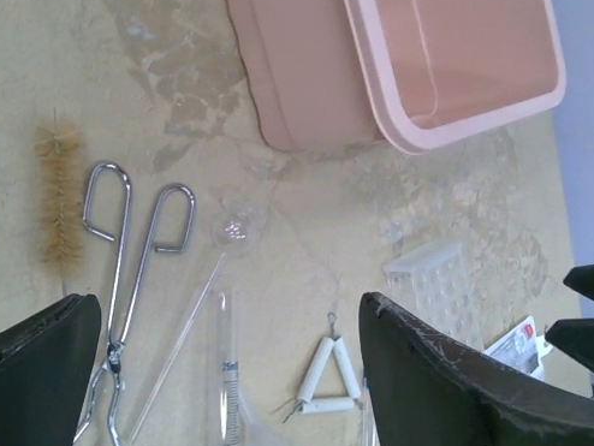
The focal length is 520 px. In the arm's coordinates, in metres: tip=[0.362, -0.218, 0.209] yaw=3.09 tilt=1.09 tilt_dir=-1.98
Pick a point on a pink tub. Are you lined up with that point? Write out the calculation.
Pink tub: at (414, 61)
Spot straight below the gripper: (56, 299)
Offset right in the picture ≈ 0.293 m
Offset up in the picture ≈ 0.213 m
Picture right, in the arm's axes = (cos(yaw), sin(yaw)) = (cos(3.09), sin(3.09)) = (-0.999, 0.052)
Picture up, in the arm's axes = (-sin(yaw), cos(yaw)) = (-0.052, -0.999)
Move = offset right × picture right + offset up × picture up = 0.293 × (-0.999, 0.052) + 0.213 × (-0.052, -0.999) = (-0.304, -0.198) m
New position = tip + move = (0.362, -0.218) + (-0.304, -0.198) = (0.058, -0.416) m
Length of the move = √((-0.304)² + (-0.198)²) = 0.363 m
Lined up (within 0.02 m)? 0.363 ≥ 0.02, so no
